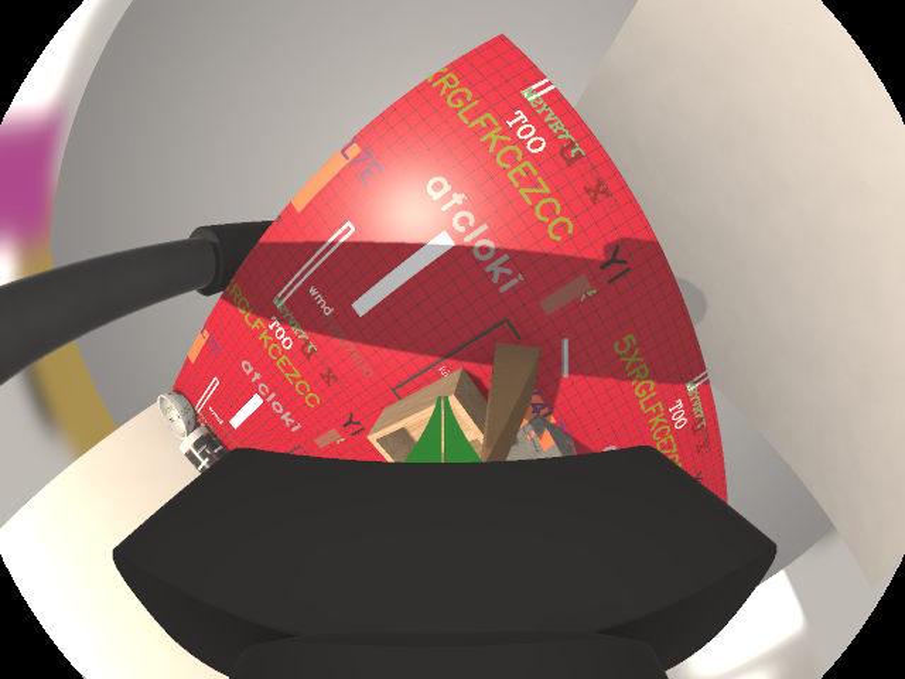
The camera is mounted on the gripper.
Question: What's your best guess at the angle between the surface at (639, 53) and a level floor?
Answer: 90°

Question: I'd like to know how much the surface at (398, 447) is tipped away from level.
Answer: 90°

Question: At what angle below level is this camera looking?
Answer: 68°

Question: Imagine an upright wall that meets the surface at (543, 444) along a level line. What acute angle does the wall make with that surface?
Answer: 32°

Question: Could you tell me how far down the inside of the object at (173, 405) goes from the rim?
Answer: 3.3 cm

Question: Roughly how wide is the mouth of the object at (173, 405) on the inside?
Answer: 8.7 cm

